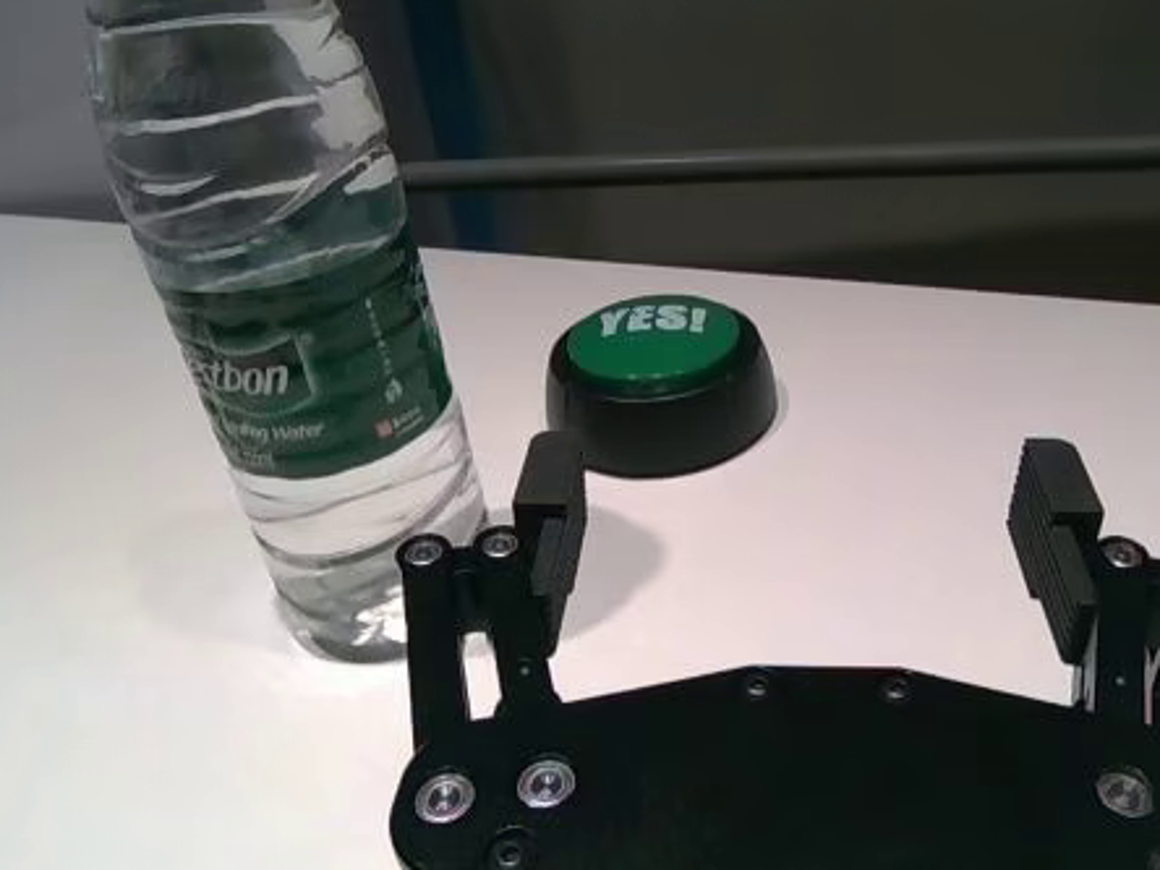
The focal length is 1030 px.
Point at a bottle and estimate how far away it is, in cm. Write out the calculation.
Pixel: (236, 103)
Opposite edges: (134, 233), (393, 159)
Size in pixels = sqrt((393 - 134)**2 + (233 - 159)**2) = 269 px
True size ~ 5.8 cm
Distance from the camera = focal length * true size / size in pixels = 1030 * 5.8 / 269 = 22.2 cm
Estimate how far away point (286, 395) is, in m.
0.24
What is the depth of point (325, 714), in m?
0.28
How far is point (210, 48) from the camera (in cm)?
21.0
